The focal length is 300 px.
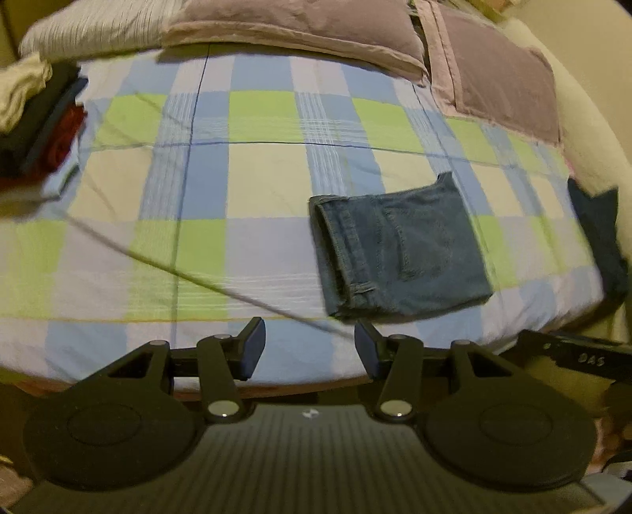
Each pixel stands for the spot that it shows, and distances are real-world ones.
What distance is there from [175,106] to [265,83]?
21.8 cm

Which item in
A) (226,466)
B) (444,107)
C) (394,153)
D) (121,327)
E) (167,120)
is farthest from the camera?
(444,107)

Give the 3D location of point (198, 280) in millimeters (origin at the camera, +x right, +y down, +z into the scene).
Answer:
(-156, 41, 397)

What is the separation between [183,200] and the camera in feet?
1.469

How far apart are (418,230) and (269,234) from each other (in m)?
0.248

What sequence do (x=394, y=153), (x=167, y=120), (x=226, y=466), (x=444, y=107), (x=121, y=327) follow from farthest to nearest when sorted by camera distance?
(x=444, y=107), (x=394, y=153), (x=167, y=120), (x=121, y=327), (x=226, y=466)

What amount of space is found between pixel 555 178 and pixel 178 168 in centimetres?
119.1

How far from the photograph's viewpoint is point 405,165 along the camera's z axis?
1.970 ft

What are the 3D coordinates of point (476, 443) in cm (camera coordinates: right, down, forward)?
(3.4, 3.8, 4.3)

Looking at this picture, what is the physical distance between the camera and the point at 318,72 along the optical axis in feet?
2.195

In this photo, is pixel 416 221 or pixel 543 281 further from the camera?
pixel 543 281

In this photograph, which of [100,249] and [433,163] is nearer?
[100,249]

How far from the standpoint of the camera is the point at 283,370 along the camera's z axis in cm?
37.4

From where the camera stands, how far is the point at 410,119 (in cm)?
67.8

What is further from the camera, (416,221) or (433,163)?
(433,163)

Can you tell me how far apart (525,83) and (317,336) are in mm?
1198

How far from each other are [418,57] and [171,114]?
27.90 inches

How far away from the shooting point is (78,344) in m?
0.307

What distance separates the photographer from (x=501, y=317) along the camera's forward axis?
48.0 cm

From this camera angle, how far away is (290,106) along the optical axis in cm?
59.5

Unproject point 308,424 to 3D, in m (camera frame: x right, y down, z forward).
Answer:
(0.000, 0.037, 0.055)

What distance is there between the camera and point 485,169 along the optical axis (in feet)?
2.209

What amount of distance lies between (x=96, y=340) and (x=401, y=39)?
0.988m
